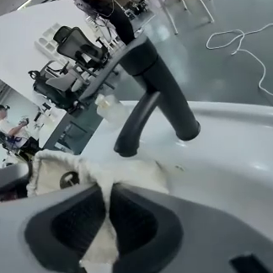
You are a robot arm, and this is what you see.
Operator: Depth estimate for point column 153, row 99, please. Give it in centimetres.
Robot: approximately 14.6 centimetres
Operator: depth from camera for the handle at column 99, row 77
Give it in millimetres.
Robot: approximately 107 millimetres
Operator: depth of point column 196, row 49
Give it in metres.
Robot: approximately 1.044 metres
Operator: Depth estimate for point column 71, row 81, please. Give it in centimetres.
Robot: approximately 131.2 centimetres
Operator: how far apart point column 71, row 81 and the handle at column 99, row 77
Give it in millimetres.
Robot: approximately 1535 millimetres
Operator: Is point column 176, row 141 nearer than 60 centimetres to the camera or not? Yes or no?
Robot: yes
